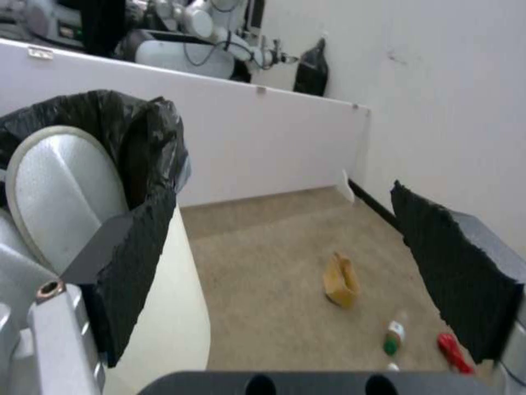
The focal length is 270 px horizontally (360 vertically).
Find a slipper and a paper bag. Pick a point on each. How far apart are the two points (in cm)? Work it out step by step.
Slipper: pixel (60, 187), depth ≈ 28.0 cm
Paper bag: pixel (341, 280), depth ≈ 96.5 cm
Offset across the image ≈ 54.5 cm
Depth offset = 96.5 - 28.0 = 68.5 cm
Total distance = sqrt(offset across the image^2 + depth offset^2) = sqrt(54.5^2 + 68.5^2) = 87.5 cm
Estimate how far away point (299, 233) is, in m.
1.238
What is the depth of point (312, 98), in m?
1.297
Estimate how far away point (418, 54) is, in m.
1.438
